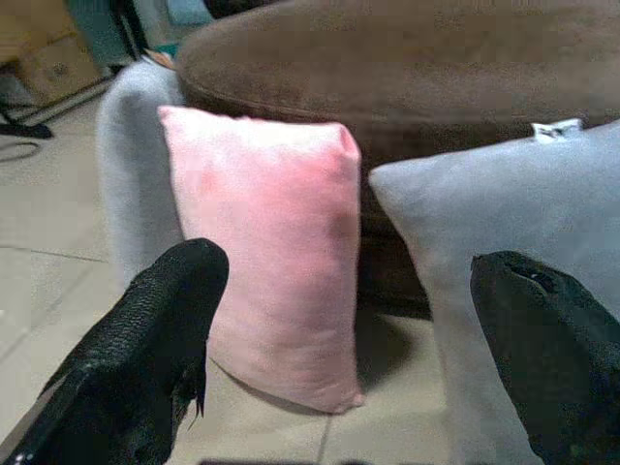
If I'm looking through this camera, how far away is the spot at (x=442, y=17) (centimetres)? 42.0 centimetres
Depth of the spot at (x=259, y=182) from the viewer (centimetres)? 37.2 centimetres
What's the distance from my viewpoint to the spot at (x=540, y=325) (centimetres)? 7.3 centimetres
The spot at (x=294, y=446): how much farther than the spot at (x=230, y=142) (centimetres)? 11.1 centimetres
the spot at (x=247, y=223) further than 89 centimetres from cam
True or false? false
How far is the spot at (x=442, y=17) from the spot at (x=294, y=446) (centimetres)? 54.4 centimetres
